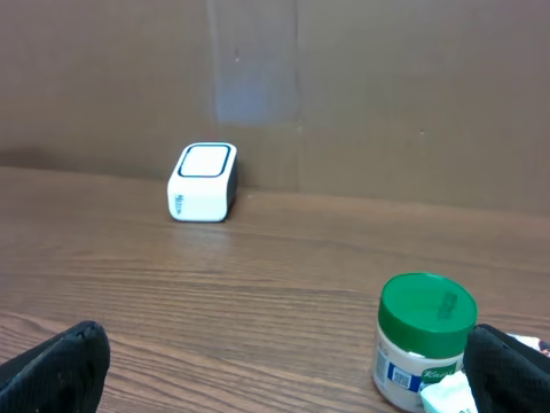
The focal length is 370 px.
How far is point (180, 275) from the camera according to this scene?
0.439m

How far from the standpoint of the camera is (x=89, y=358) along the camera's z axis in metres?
0.089

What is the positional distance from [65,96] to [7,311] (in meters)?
0.498

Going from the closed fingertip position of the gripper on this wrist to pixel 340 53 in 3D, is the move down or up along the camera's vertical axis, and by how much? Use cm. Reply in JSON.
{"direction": "up", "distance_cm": 25.8}

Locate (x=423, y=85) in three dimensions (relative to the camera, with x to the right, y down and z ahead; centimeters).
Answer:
(21.1, -17.2, 51.8)

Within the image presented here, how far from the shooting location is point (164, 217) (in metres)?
0.580

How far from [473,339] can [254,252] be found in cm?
39.4

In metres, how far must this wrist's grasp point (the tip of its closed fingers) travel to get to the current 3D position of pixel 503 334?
0.050

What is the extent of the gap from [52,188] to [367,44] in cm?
61.6

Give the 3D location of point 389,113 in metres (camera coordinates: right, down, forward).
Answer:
(0.171, -0.140, 0.548)

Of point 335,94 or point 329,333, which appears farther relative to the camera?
point 335,94

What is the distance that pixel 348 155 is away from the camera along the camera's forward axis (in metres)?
0.596

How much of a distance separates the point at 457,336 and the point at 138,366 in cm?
25.6

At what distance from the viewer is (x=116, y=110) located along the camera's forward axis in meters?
0.719

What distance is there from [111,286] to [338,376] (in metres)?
0.272

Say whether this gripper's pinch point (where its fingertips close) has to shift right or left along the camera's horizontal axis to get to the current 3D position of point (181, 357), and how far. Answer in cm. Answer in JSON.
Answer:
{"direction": "left", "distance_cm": 8.5}

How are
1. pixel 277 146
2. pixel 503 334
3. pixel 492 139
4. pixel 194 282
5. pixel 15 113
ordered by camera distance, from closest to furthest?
pixel 503 334 → pixel 194 282 → pixel 492 139 → pixel 277 146 → pixel 15 113

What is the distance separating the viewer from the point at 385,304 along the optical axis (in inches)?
10.17

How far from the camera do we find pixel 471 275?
411 millimetres

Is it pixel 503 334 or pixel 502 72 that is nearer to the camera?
pixel 503 334

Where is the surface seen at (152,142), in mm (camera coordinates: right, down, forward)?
(-233, -122, 719)

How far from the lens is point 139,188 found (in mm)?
695

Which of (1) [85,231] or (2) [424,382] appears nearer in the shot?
(2) [424,382]

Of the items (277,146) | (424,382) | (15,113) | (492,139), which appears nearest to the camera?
(424,382)

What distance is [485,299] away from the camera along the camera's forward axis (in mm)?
375

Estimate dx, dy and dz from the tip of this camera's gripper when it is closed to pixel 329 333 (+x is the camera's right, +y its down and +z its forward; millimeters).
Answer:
(48, 84, 250)

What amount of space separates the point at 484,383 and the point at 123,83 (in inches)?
28.97
